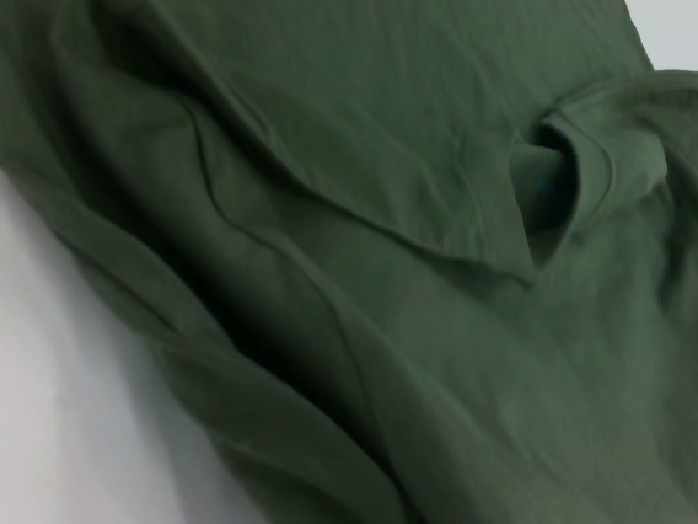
Q1. From this vantage point, how far off is the spot at pixel (25, 519) in mm?
A1. 171 mm

Q2. In terms of distance from the camera, does the spot at pixel (22, 512) exceed the spot at pixel (161, 97)? Reply YES or NO.
A2. NO

Q3. What's the spatial distance between the spot at pixel (25, 519) and the spot at pixel (246, 330) in mm?
A3. 82 mm

Q4. Please tell me whether the spot at pixel (69, 324) or the spot at pixel (246, 330) is farther from the camera.
A4. The spot at pixel (246, 330)

Q5. Looking at this photo, what's the depth of the spot at pixel (101, 309) in mm?
A5. 204 mm

Q6. i need the depth for the spot at pixel (648, 249)
In mm, please.
A6. 432 mm

Q7. Compute the norm of the vector from the spot at pixel (161, 97) to the spot at pixel (69, 324). In mm, please.
A7. 84 mm

